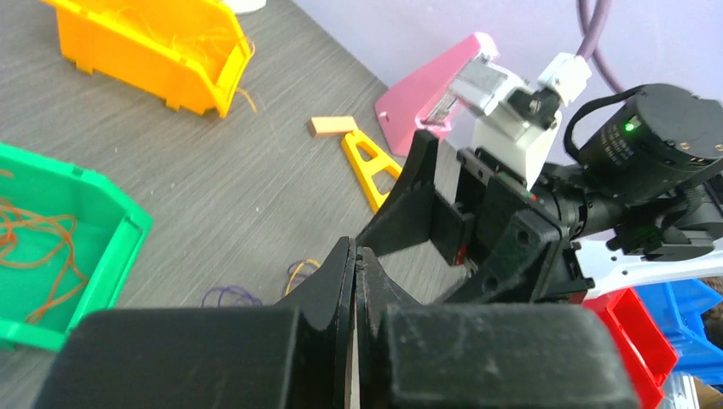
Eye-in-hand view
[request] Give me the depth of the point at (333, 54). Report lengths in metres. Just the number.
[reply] 0.632
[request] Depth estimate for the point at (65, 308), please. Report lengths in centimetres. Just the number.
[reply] 29.2
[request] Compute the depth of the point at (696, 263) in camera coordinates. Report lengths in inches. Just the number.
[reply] 15.0
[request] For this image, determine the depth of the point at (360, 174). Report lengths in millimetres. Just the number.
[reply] 522
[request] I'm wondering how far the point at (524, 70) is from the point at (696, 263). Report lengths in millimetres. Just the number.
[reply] 377
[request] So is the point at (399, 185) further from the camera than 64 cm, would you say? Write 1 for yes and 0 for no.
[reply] 0
